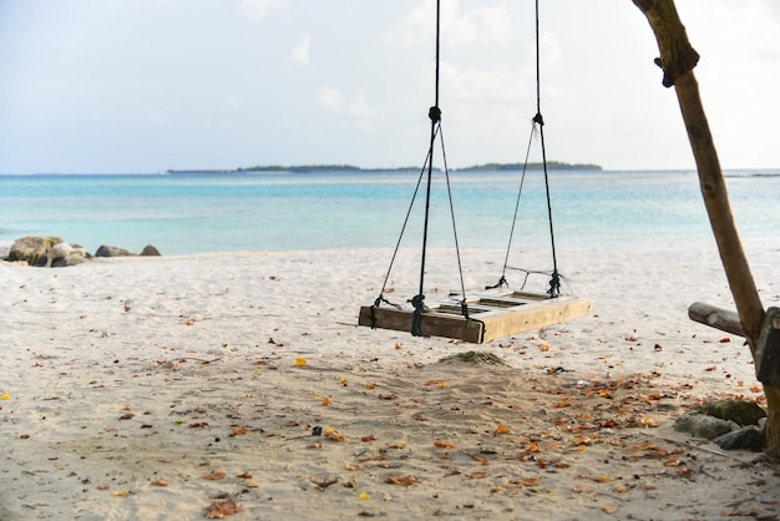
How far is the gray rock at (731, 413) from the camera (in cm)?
460.9
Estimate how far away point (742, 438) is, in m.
4.19
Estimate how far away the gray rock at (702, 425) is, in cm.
448.8
